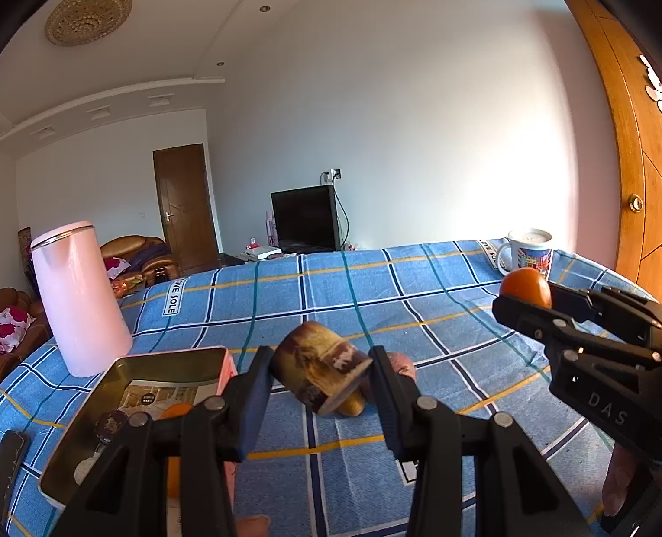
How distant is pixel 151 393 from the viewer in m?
0.219

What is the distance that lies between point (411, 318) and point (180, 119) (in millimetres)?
4710

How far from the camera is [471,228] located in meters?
1.177

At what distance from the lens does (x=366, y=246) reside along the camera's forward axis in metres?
1.740

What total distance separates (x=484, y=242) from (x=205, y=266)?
426.5cm

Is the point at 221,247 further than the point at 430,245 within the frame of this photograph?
Yes

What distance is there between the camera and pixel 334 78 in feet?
4.935

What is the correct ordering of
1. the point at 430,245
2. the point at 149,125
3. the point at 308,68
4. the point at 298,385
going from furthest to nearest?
1. the point at 149,125
2. the point at 308,68
3. the point at 430,245
4. the point at 298,385

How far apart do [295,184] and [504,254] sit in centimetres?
196.4

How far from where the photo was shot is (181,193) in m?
3.680

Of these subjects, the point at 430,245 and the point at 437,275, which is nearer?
the point at 437,275

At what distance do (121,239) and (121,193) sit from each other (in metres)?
0.767

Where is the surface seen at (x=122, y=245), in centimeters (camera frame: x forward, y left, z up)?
(279.9, 283.8, 36.7)

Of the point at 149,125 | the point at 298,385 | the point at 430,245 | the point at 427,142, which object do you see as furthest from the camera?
the point at 149,125

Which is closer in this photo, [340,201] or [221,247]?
[340,201]

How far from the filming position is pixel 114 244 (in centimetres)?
272.8

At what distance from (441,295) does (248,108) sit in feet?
9.822

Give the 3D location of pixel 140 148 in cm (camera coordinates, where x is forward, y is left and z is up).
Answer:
(301.6, 291.5, 194.0)

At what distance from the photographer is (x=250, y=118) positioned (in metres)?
2.491

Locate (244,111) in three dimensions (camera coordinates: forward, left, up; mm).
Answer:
(2553, 965, 1835)

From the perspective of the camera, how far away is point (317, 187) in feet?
5.545

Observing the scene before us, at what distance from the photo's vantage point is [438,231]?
1323 millimetres

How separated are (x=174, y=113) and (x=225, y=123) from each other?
1266 mm
